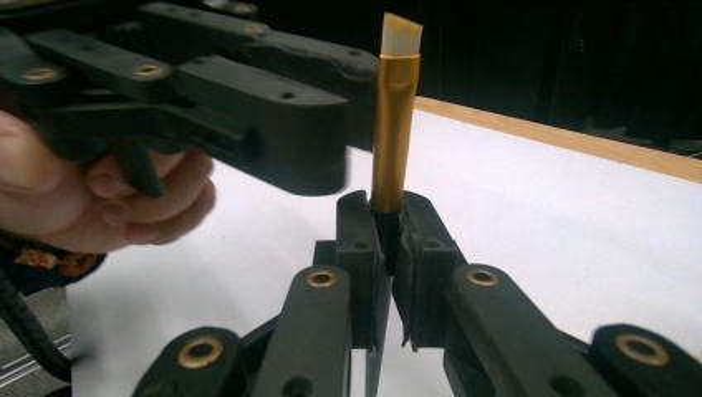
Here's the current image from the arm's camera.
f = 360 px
[request] What depth does the camera see the spot at column 206, row 78 at?
[reply] 7.5 cm or so.
[request] Estimate the camera's range to the makeup brush located at column 394, row 116.
[reply] Depth: 7.8 cm.
[request] Please verify whether the lens is less than 10 cm from the spot at column 527, row 260.
[reply] no
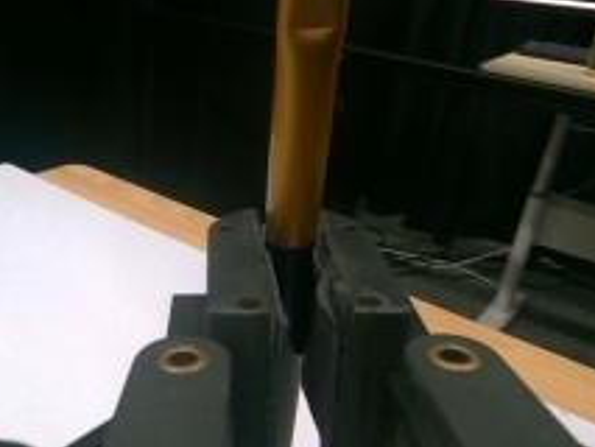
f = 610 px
[request] What depth does the camera see the spot at column 68, row 32 at?
[reply] 135.8 cm or so.
[request] Estimate the camera's range to the spot at column 331, row 339.
[reply] Depth: 8.2 cm.
[request] Please verify whether the lens is less than 4 cm from the brush located at column 305, row 85.
[reply] no
